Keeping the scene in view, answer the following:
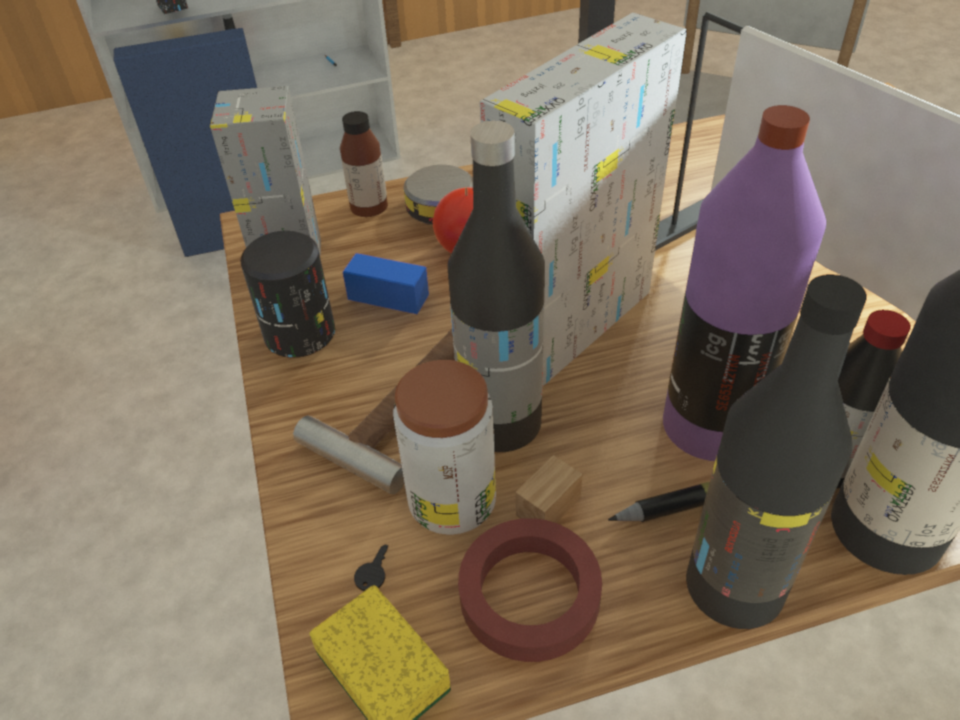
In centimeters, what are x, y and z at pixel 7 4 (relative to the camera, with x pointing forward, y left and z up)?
(289.4, 162.2, 122.1)

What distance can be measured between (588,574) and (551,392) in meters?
0.212

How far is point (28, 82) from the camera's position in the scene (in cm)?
308.3

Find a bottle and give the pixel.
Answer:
[777,467]

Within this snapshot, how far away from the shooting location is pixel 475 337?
66.4 centimetres

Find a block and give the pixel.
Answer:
(386, 283)

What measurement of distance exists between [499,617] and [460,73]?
2933 millimetres

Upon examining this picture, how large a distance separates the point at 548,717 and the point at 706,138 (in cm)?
103.4

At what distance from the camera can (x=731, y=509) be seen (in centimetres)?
55.0

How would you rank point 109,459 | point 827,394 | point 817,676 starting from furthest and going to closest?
1. point 109,459
2. point 817,676
3. point 827,394

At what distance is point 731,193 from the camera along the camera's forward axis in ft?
1.919

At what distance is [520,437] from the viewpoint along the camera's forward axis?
2.465ft

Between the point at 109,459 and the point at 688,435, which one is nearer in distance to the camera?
the point at 688,435

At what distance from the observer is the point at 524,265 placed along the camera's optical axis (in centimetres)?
62.6

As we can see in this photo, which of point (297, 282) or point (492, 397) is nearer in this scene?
point (492, 397)

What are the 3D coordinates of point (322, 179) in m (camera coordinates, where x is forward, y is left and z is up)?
(2.770, 0.518, 0.593)

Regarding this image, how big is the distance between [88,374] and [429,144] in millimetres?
1352

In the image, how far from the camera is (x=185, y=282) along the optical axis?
242.2 cm

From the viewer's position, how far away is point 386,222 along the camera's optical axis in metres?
1.012
